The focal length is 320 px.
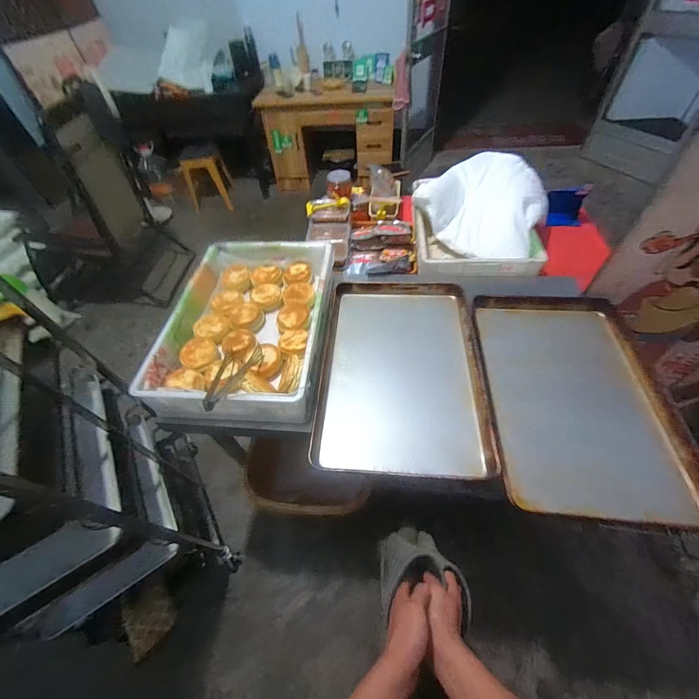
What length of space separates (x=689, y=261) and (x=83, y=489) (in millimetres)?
1724

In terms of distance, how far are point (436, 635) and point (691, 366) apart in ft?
4.361

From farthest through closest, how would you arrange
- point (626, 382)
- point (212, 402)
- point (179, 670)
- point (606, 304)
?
1. point (179, 670)
2. point (606, 304)
3. point (626, 382)
4. point (212, 402)

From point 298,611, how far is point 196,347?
3.723 feet

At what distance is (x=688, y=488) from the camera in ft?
2.200

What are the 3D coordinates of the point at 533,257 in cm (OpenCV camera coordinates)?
(63.0, -31.3, 110.0)

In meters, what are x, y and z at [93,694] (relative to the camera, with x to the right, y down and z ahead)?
(-0.806, 1.088, 1.014)

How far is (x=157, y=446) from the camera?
1429mm

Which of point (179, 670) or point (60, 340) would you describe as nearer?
point (60, 340)

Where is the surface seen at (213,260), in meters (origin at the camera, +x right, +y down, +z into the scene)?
(-0.435, -0.286, 1.032)

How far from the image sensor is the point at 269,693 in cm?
114.1

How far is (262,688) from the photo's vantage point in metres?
1.149

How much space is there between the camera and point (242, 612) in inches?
49.61

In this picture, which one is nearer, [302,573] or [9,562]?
[9,562]

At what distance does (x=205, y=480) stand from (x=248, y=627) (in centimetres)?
65.3

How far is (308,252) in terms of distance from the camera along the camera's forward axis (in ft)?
3.500

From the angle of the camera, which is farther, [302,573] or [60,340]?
[302,573]

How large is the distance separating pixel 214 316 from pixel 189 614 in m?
1.130

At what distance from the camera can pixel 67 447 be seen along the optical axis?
0.854m

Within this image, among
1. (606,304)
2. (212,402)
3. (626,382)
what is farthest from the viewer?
(606,304)

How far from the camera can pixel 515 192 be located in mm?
1215

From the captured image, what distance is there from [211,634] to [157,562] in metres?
0.399

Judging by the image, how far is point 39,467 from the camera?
76.4cm
